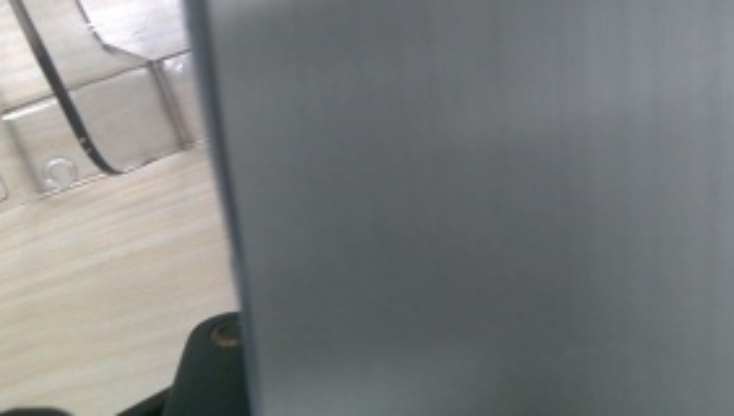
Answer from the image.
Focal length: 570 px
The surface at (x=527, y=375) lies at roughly fifty-four millimetres from the camera.
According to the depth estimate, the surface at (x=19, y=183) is two hundred eighty-four millimetres from the camera.
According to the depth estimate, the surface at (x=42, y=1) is two hundred sixty-nine millimetres from the camera.
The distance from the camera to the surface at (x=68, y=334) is three hundred two millimetres.
